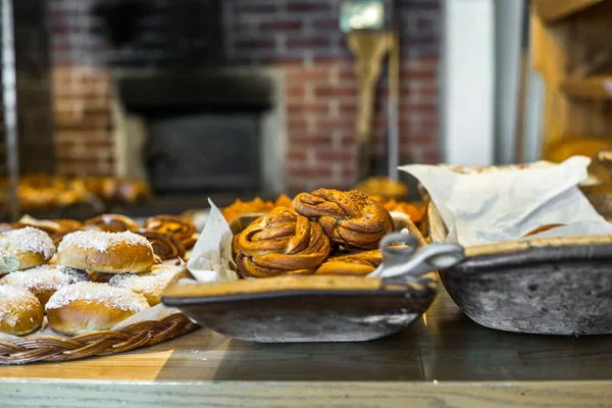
longest dimension the braided pastry near [346, 216]
1: 0.214m
2: 0.114m
2
I'd like to know the width of the metal tongs.
1: 0.042m
2: 0.174m
3: 0.085m
1
I need the length of the golden brown pastry near [92, 307].
1: 0.058m
2: 0.112m
2
